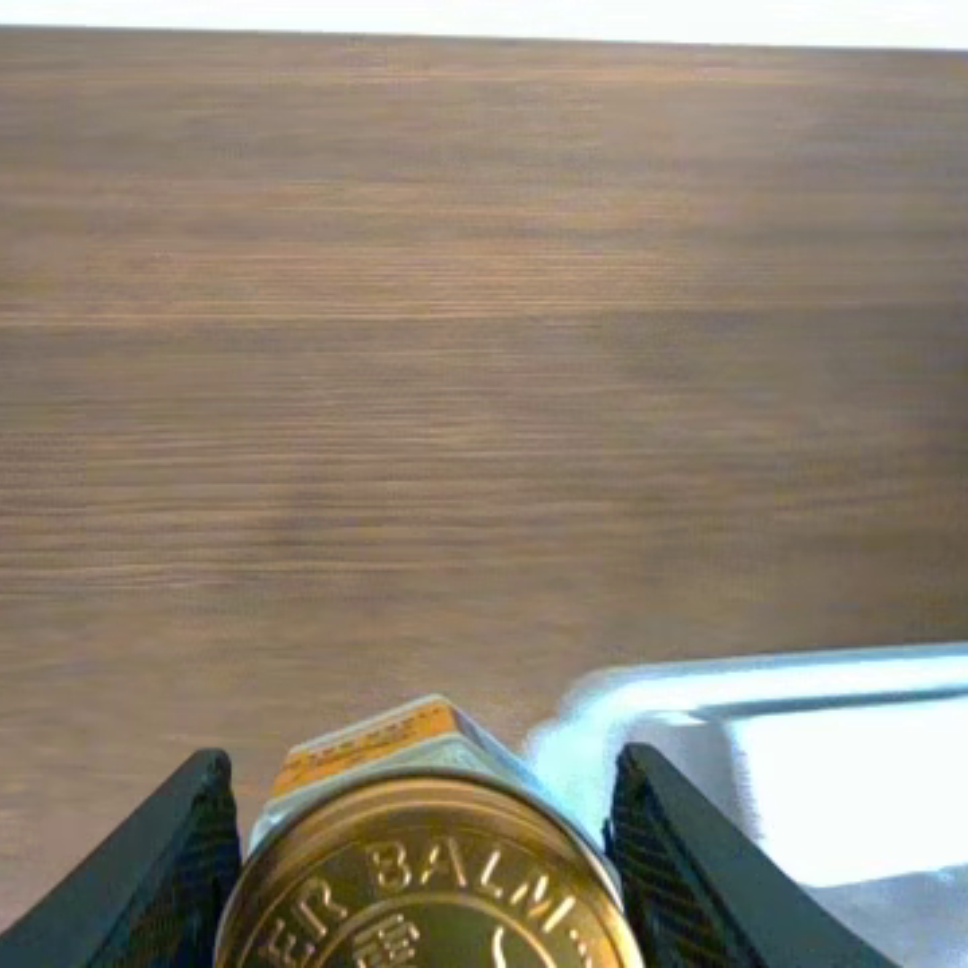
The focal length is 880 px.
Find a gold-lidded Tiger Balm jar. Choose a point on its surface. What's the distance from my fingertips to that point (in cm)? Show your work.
Where the fingertips would meet: pixel (421, 793), depth ≈ 9.5 cm
Gold-lidded Tiger Balm jar: pixel (426, 872), depth ≈ 7.5 cm
Forward = object depth - fingertip depth = 7.5 - 9.5 = -2.0 cm
Right of the fingertips ≈ 0.1 cm
Down from the fingertips ≈ 0.0 cm
Distance = √(forward² + right² + down²) = √((-2.0)² + 0.1² + 0.0²) = 2.0 cm
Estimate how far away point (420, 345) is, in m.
0.35
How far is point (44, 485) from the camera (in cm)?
31.7
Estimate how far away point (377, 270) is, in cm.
36.2
